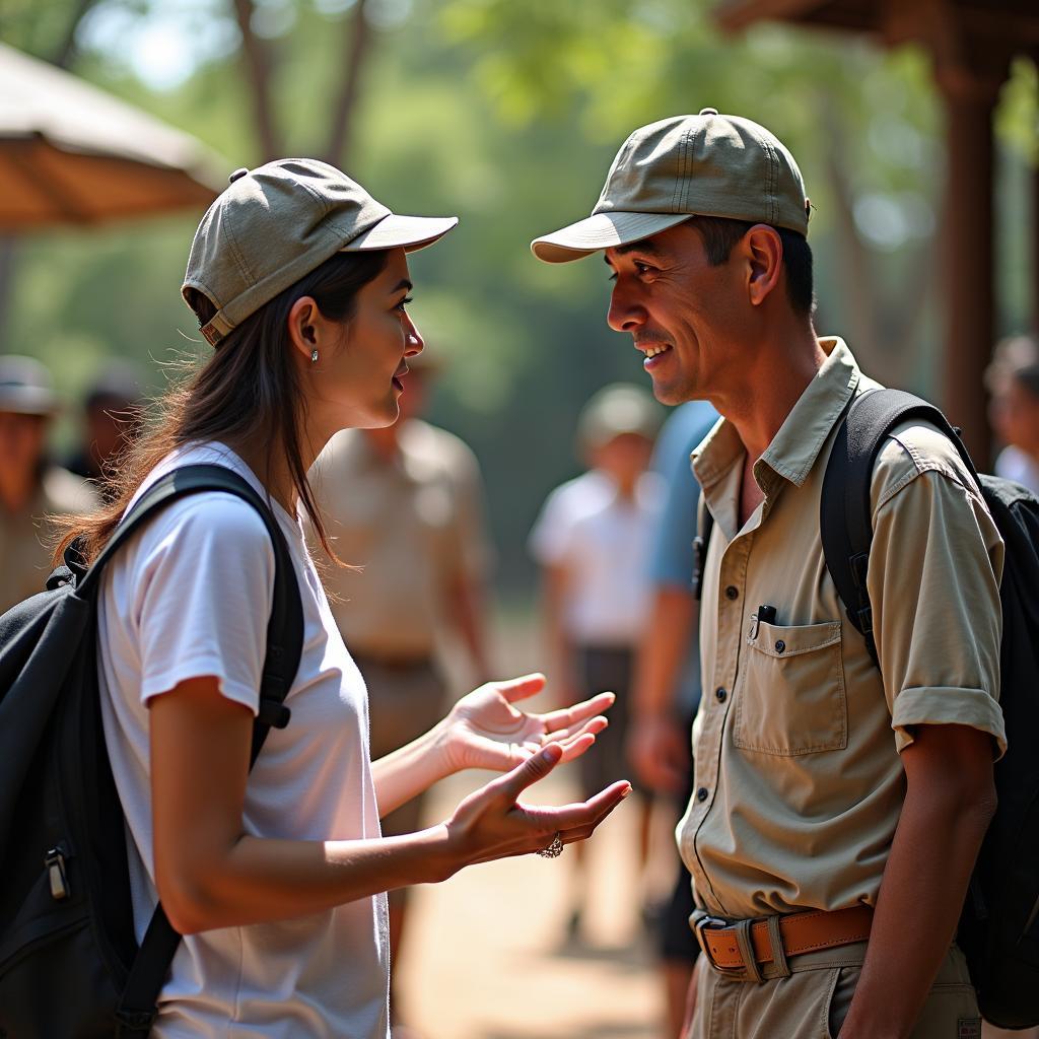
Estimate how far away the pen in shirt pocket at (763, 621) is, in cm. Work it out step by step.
Edges: (764, 604), (758, 639)
Physical size ~ 5.8 cm
Size in the image = sqrt((764 - 758)**2 + (639 - 604)**2) = 36 px
Focal length ~ 2950 px
Distance = focal length * physical size / size in the image = 2950 * 5.8 / 36 = 475.3 cm
